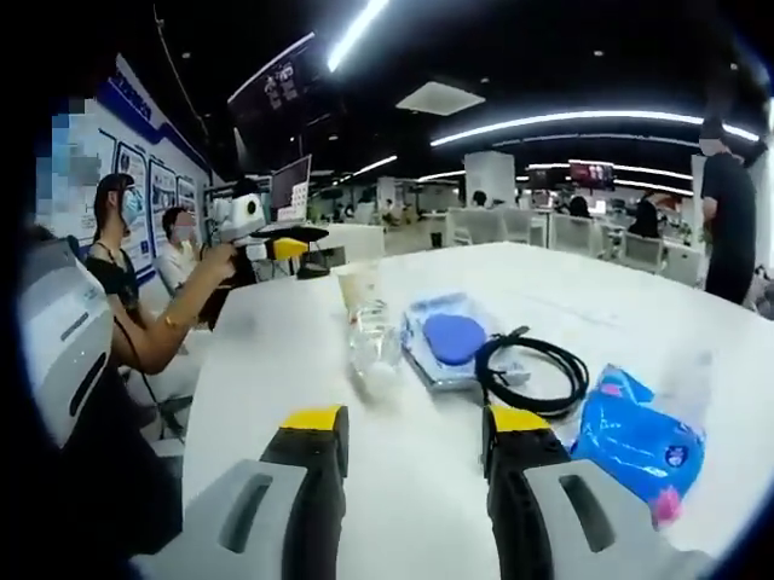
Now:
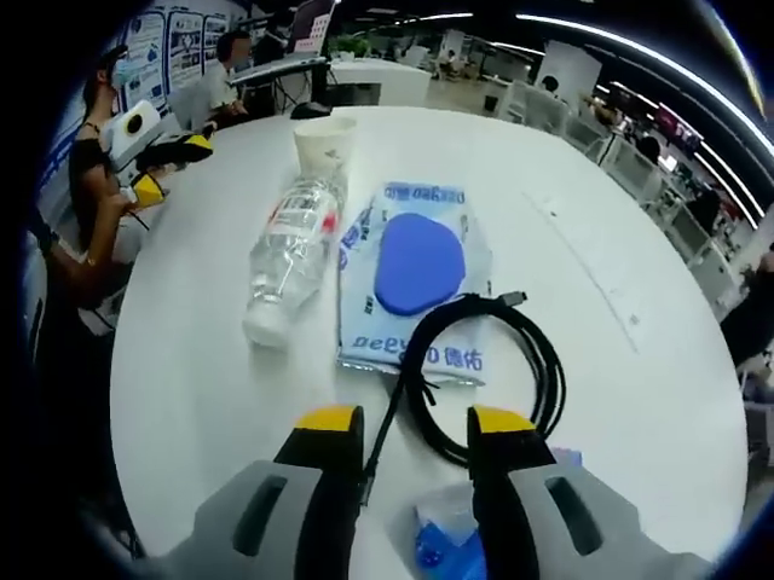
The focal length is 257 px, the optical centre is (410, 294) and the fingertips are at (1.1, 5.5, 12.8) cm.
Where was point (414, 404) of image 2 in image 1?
[501, 395]
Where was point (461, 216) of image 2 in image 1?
[469, 305]
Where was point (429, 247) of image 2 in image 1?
[457, 327]
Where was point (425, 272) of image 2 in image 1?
[462, 339]
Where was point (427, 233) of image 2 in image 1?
[452, 321]
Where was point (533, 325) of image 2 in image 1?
[545, 342]
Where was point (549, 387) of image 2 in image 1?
[575, 368]
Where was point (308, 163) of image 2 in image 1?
[356, 295]
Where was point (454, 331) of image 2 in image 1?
[496, 358]
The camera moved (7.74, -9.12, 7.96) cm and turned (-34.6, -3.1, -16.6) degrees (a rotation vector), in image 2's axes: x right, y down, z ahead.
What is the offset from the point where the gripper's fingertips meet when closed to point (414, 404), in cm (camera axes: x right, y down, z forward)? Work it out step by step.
Same point in image 1: (501, 395)
Lens distortion: small
With the camera's turn undone = (501, 395) rotated by (34.6, 3.1, 16.6) degrees = (501, 259)
Disparity in y = 259 - 404 = -145 px
Pixels from centre = 259 - 294 = -35 px
Depth = (focal length * move down - pixels from centre * move ahead) / disparity = (257 * (-9.12) - (-35) * 7.96) / (-145) = (-2343.84 - (-278.6)) / (-145) = -2065.24 / (-145) = 14.2 cm
Right of the camera ~ 0.2 cm
Down from the camera ~ 6.5 cm
From the fingertips = (right, down, depth) - fingertips = (0.2, 6.5, 14.2) - (1.1, 5.5, 12.8) = (-0.9, 1.0, 1.4) cm
If I closed now, would that point be between the fingertips? maybe
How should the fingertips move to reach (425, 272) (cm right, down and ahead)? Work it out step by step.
Same point in image 1: (462, 339)
Lens distortion: small
With the camera's turn undone = (462, 339) rotated by (34.6, 3.1, 16.6) degrees = (489, 195)
Disparity in y = 195 - 272 = -77 px
Pixels from centre = 195 - 294 = -99 px
Depth = (focal length * move down - pixels from centre * move ahead) / disparity = (257 * (-9.12) - (-99) * 7.96) / (-77) = (-2343.84 - (-788.04)) / (-77) = -1555.8 / (-77) = 20.2 cm
Right of the camera = (x - centre x) * depth / focal length = (425 - 410) * 20.2 / 257 = 1.2 cm
Down from the camera = (y - centre y) * depth / focal length = (272 - 294) * 20.2 / 257 = -1.7 cm
From the fingertips = (right, down, depth) - fingertips = (1.2, -1.7, 20.2) - (1.1, 5.5, 12.8) = (0.1, -7.2, 7.4) cm
If I closed now, would that point be between the fingertips? no
